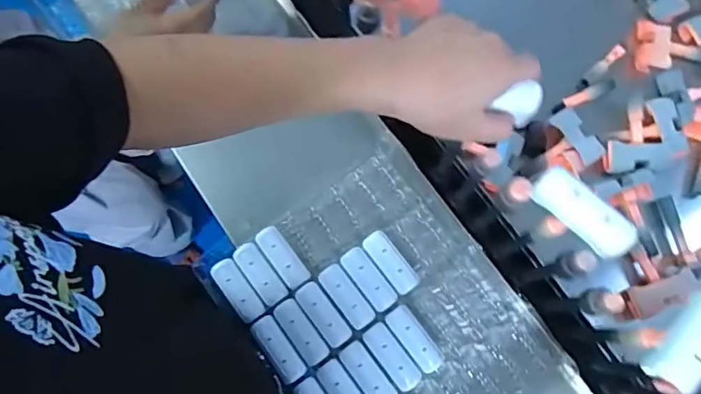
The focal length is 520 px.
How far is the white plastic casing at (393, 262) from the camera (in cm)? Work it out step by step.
Endpoints: (369, 235), (412, 289)
Real size ≈ 7.9 cm
Size in pixels = √((412 - 369)² + (289 - 235)²) = 69 px
Depth = focal length × real size / size in pixels = 520 × 7.9 / 69 = 59.5 cm
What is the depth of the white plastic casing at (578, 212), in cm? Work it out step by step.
Endpoints: (538, 175), (629, 250)
Real size ≈ 8.8 cm
Size in pixels = √((629 - 538)² + (250 - 175)²) = 118 px
Depth = focal length × real size / size in pixels = 520 × 8.8 / 118 = 38.8 cm
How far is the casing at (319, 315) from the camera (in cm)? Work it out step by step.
Endpoints: (301, 286), (344, 343)
Real size ≈ 7.9 cm
Size in pixels = √((344 - 301)² + (343 - 286)²) = 71 px
Depth = focal length × real size / size in pixels = 520 × 7.9 / 71 = 57.9 cm
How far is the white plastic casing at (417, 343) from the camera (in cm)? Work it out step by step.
Endpoints: (392, 310), (437, 369)
Real size ≈ 8.2 cm
Size in pixels = √((437 - 392)² + (369 - 310)²) = 74 px
Depth = focal length × real size / size in pixels = 520 × 8.2 / 74 = 57.6 cm
